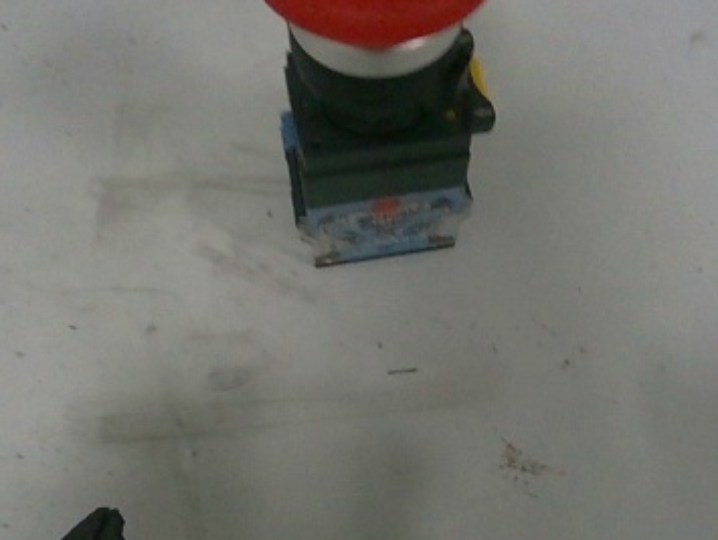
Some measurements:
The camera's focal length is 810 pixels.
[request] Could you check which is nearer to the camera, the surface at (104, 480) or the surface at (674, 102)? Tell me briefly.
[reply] The surface at (104, 480), by the look of it.
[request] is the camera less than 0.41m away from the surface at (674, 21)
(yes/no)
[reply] yes
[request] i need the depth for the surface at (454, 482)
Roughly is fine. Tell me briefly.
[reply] The surface at (454, 482) sits about 0.16m away.
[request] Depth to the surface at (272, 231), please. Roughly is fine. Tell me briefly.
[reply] Maybe 0.18m.
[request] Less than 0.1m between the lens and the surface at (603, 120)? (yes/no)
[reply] no
